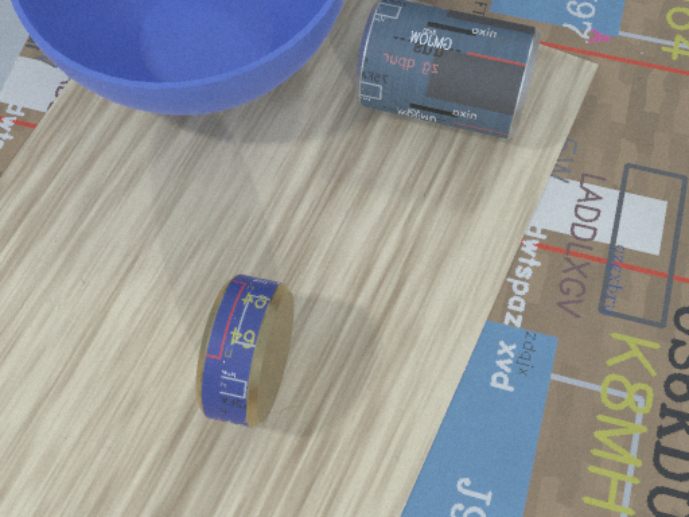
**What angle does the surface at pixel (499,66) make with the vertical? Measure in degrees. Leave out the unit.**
66

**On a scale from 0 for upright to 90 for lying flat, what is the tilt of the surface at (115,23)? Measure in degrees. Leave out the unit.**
50

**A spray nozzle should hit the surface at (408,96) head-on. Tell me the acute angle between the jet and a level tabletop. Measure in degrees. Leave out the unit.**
16

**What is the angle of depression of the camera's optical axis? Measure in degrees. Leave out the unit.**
66

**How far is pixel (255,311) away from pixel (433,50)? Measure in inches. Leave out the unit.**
8.1

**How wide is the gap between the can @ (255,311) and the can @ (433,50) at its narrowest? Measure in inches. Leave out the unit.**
5.7

